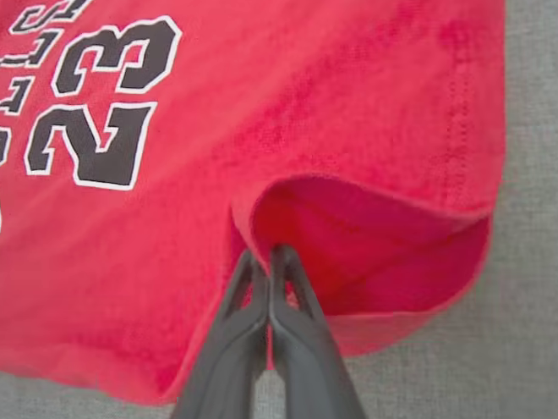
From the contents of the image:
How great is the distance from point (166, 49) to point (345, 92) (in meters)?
0.087

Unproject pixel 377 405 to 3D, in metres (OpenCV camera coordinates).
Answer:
(0.029, 0.058, 0.123)

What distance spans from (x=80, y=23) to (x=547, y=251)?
0.231 metres

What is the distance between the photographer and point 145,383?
14.9cm

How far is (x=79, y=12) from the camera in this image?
0.219 m

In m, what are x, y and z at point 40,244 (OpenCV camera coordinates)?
(-0.102, 0.015, 0.178)

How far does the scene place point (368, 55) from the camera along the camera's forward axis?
142mm

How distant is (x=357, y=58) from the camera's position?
0.142 m

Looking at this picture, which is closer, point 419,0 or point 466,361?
point 466,361

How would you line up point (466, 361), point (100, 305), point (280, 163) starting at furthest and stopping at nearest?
point (100, 305) > point (280, 163) > point (466, 361)

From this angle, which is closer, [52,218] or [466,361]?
[466,361]

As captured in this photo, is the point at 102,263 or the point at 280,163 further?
the point at 102,263

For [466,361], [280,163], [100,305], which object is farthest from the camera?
[100,305]

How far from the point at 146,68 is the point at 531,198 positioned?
0.512 feet

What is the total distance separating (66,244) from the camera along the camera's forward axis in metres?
0.172

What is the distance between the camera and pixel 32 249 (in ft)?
0.589

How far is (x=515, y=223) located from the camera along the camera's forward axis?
0.121m

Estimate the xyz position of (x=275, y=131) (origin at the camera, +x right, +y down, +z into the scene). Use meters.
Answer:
(-0.001, -0.027, 0.145)

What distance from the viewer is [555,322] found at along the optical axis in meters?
0.111

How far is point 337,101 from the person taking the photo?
0.140 metres

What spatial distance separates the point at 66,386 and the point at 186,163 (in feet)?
0.354

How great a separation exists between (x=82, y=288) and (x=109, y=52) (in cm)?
11.0

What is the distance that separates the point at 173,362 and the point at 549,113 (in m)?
0.149
